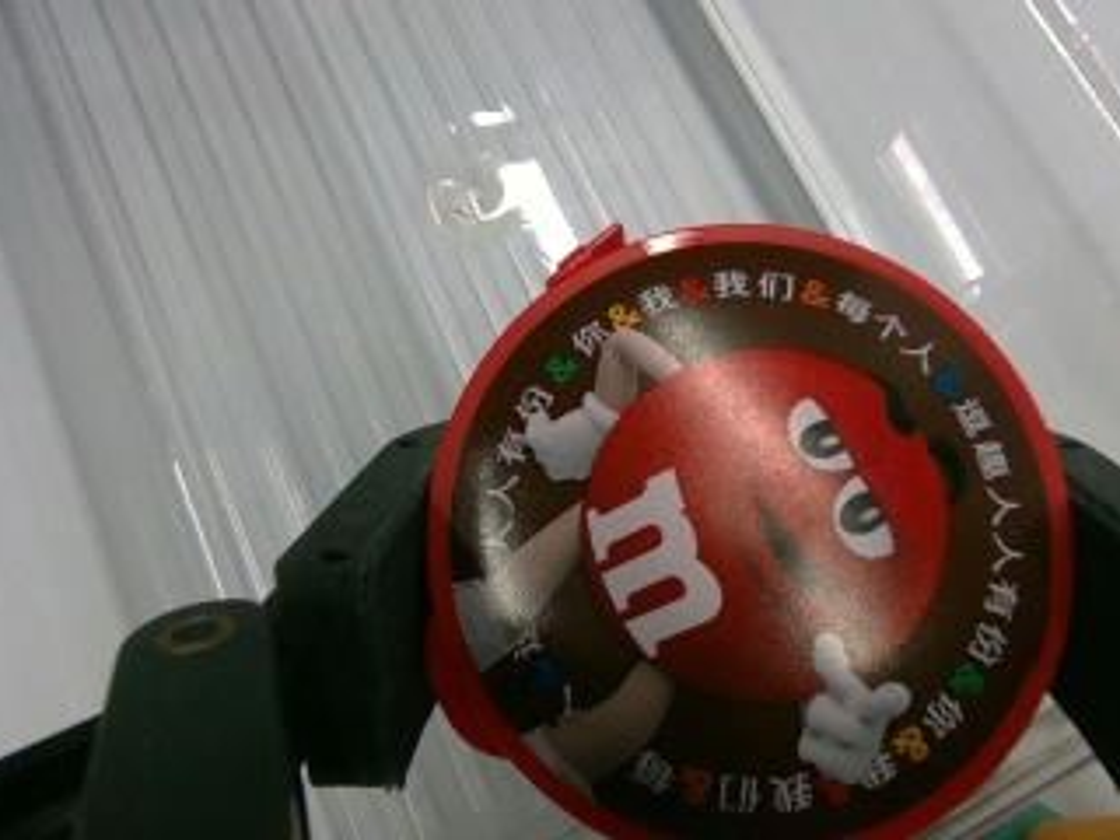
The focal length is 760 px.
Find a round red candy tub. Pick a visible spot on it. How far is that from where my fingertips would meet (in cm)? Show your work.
Where the fingertips would meet: at (720, 463), depth ≈ 11.2 cm
Round red candy tub: at (743, 526), depth ≈ 7.7 cm
Ahead = object depth - fingertip depth = 7.7 - 11.2 = -3.5 cm
Right of the fingertips ≈ 0.0 cm
Down from the fingertips ≈ 0.4 cm
Straight-line distance = √(ahead² + right² + down²) = √((-3.5)² + 0.0² + 0.4²) = 3.5 cm
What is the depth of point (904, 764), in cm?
7.4
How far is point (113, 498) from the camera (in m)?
0.146
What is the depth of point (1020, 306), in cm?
17.5
